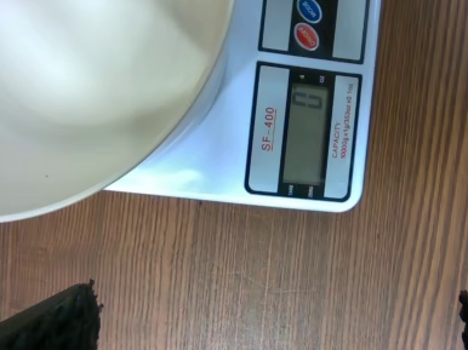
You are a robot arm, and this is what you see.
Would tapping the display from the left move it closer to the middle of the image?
no
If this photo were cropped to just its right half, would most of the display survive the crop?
yes
